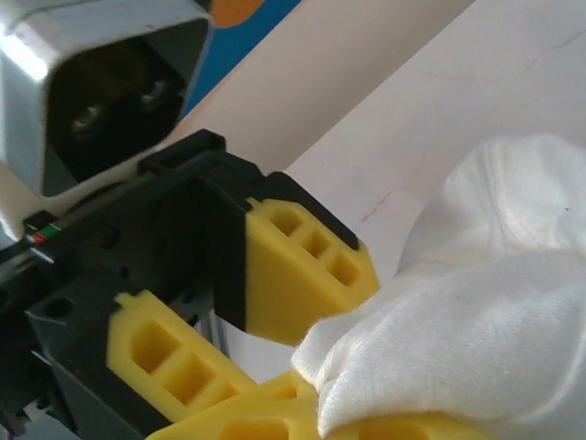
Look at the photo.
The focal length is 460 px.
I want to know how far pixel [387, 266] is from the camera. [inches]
Somewhere near 15.6 inches.

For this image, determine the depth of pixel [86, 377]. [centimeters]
About 9.9 centimeters from the camera.

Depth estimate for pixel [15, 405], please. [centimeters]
Maybe 12.7 centimeters.

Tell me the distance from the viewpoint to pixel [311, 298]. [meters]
Close to 0.144 meters.

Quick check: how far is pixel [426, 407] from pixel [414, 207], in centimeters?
Somewhere around 36.2 centimeters.

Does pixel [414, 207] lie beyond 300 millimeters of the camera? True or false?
true

